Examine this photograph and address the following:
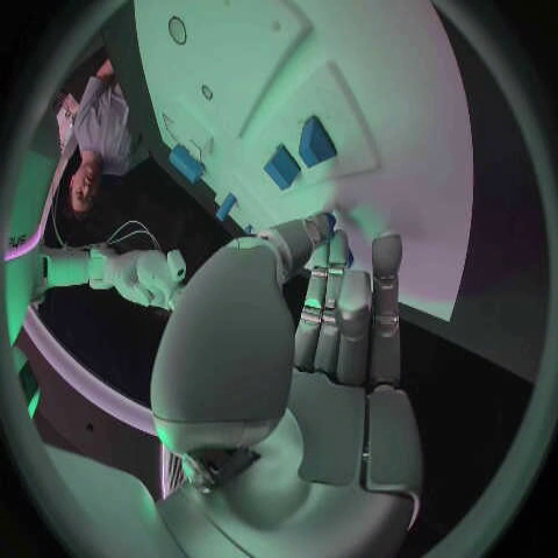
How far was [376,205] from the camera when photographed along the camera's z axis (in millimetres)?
102

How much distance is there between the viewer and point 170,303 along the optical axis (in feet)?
1.08

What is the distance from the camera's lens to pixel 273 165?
103 mm

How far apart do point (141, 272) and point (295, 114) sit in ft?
1.34

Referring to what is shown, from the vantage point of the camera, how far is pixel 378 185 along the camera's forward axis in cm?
8.8

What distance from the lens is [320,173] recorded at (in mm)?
106

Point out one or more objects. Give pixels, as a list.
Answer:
- board (384, 116)

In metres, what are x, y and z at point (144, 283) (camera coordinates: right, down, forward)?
(-0.330, 0.006, 0.297)

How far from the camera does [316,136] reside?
7.5 cm

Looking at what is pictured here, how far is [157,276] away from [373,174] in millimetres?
416

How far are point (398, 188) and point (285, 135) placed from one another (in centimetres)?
8.3

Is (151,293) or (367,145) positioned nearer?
(367,145)

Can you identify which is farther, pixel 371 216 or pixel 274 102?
pixel 371 216

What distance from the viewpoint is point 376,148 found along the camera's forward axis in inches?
2.76

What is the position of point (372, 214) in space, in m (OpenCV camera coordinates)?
(0.073, -0.042, 0.111)

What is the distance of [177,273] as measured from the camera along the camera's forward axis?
1.037 ft

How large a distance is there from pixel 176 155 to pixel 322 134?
0.27m

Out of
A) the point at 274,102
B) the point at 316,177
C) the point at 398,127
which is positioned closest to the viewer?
the point at 398,127
